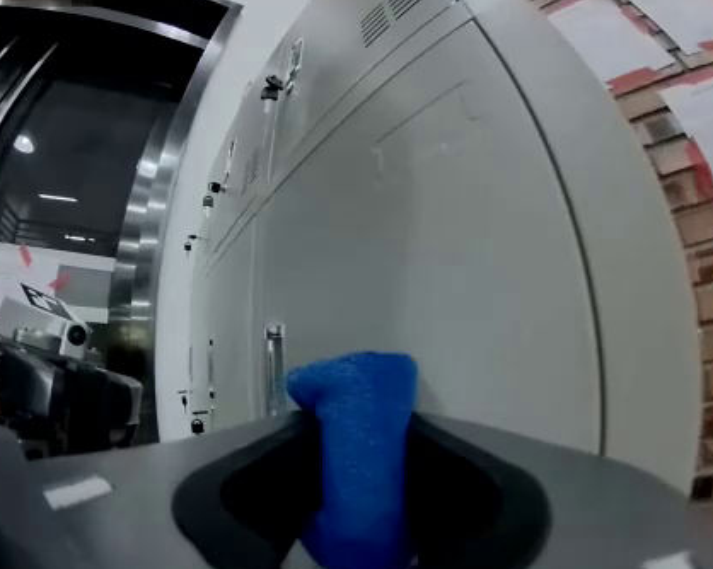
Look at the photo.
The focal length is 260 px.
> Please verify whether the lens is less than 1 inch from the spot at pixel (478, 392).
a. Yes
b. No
b.
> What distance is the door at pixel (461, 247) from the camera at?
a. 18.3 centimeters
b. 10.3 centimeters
b.
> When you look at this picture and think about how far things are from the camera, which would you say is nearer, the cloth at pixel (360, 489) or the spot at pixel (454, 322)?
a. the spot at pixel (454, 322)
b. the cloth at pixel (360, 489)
b.
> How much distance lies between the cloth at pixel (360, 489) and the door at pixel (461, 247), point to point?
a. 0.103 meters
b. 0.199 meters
a.
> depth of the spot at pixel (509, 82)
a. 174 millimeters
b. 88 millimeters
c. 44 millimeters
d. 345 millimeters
b.
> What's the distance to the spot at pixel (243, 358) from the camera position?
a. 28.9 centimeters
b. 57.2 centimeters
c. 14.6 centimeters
a.
